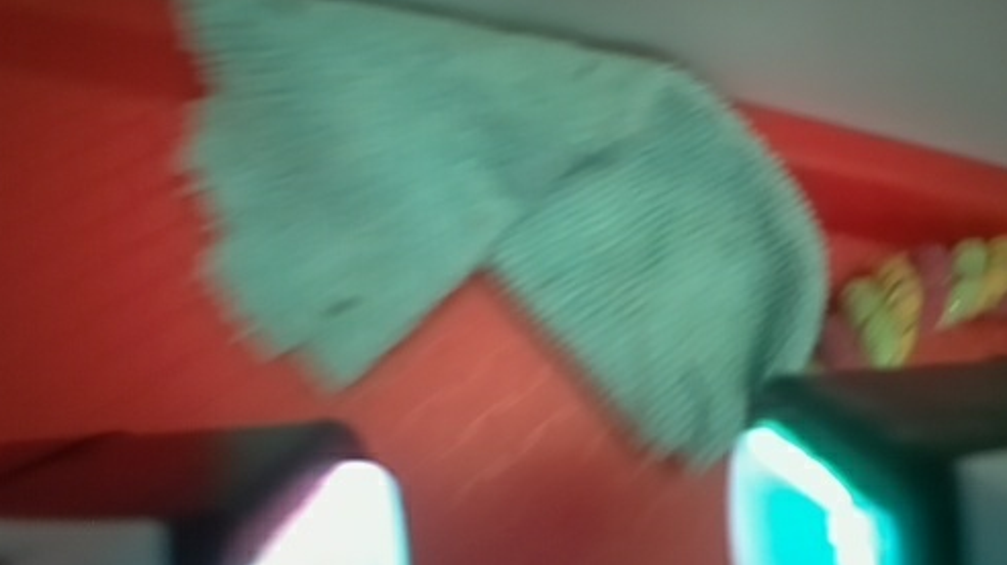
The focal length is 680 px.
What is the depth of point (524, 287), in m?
0.123
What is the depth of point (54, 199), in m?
0.110
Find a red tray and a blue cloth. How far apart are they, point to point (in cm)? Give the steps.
Red tray: pixel (570, 559), depth: about 11.3 cm
Blue cloth: pixel (383, 152), depth: about 12.1 cm
Offset across the image: about 7.8 cm
Depth offset = 12.1 - 11.3 = 0.8 cm
Distance = sqrt(offset across the image^2 + depth offset^2) = sqrt(7.8^2 + 0.8^2) = 7.8 cm
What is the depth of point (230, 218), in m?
0.117
